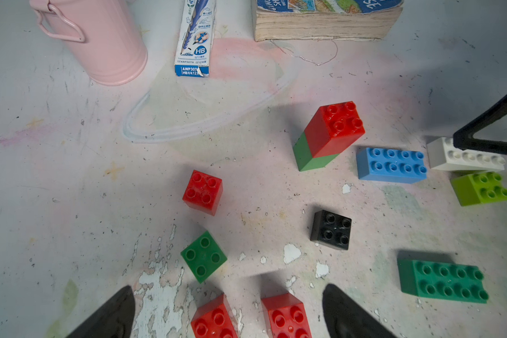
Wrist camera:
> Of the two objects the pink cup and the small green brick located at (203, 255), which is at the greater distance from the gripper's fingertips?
the pink cup
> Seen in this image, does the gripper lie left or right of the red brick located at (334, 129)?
left
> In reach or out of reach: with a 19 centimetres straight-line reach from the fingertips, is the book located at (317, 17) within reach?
no
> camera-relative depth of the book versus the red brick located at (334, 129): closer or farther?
farther
